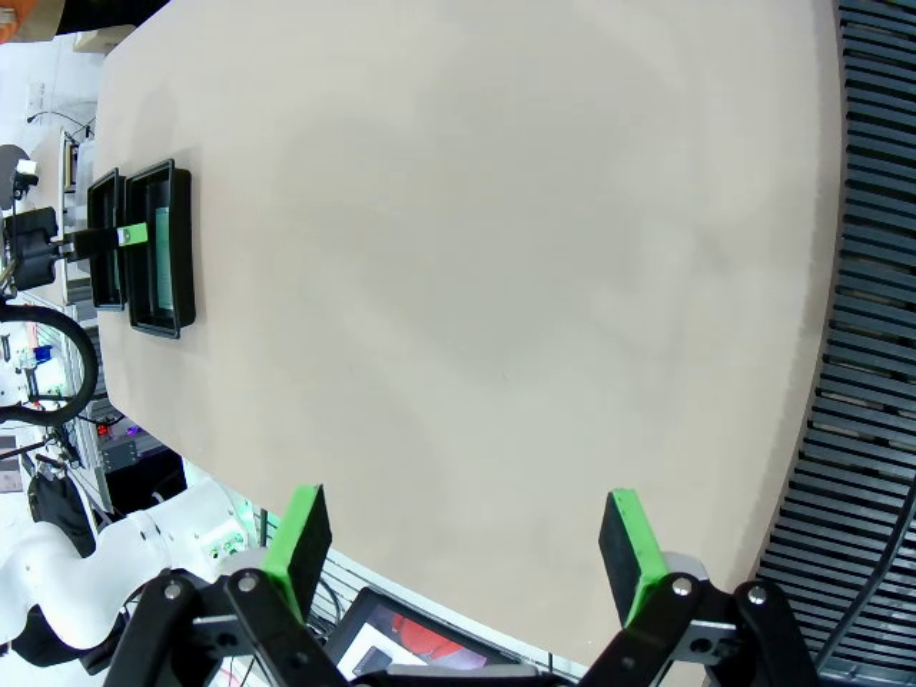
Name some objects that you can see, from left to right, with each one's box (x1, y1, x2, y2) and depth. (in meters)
- black plastic tray: [87, 167, 127, 311]; 0.609 m
- black plastic tray: [122, 160, 196, 338]; 0.544 m
- black tablet: [325, 588, 520, 680]; 0.595 m

